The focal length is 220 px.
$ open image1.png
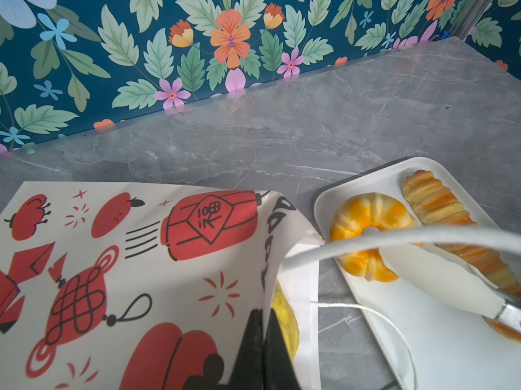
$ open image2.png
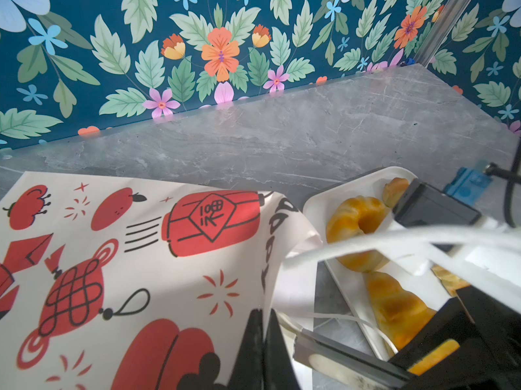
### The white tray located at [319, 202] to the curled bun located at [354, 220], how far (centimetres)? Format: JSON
{"result_cm": 6.9}

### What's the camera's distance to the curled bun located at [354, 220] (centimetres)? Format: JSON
{"result_cm": 27.0}

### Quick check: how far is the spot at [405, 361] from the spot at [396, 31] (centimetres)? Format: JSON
{"result_cm": 66.7}

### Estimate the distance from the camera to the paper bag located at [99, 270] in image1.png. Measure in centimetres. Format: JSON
{"result_cm": 20.7}

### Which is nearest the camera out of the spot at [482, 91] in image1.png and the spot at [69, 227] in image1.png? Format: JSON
{"result": "spot at [69, 227] in image1.png"}

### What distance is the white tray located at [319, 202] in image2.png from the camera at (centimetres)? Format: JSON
{"result_cm": 33.2}

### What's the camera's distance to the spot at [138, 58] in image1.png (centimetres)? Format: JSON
{"result_cm": 34.8}

